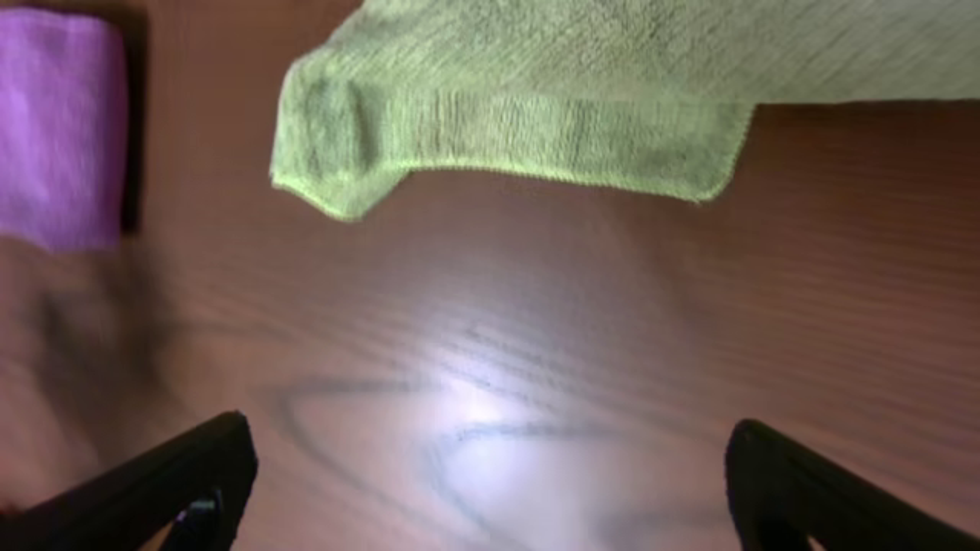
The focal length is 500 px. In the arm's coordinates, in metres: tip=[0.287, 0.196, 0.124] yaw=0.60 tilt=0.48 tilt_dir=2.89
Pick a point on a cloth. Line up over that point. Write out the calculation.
Cloth: pixel (601, 92)
Spot straight below the gripper: (584, 331)
Error right in the picture: about 0.008 m
Error up in the picture: about 0.097 m
Picture right, in the arm's axes = (cos(yaw), sin(yaw)) = (cos(0.60), sin(0.60)) = (0.825, 0.565)
Picture up, in the arm's axes = (-sin(yaw), cos(yaw)) = (-0.565, 0.825)
Move = error right * picture right + error up * picture up = 0.008 * (0.825, 0.565) + 0.097 * (-0.565, 0.825) = (-0.048, 0.085) m
New position = tip + move = (0.287, 0.196) + (-0.048, 0.085) = (0.239, 0.281) m
Length of the move = sqrt((-0.048)^2 + 0.085^2) = 0.098 m
Lined up already (within 0.02 m)? 0.098 >= 0.02, so no
